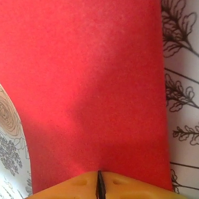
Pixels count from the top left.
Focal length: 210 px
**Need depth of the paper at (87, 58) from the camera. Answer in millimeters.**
Roughly 72 millimeters

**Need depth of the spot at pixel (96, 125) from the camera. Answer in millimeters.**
Roughly 82 millimeters

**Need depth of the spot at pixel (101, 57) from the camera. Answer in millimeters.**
Roughly 68 millimeters

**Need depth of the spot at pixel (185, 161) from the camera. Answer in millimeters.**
Roughly 62 millimeters

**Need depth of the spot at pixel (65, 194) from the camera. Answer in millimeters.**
Roughly 69 millimeters

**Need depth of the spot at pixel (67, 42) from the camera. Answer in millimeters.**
Roughly 75 millimeters

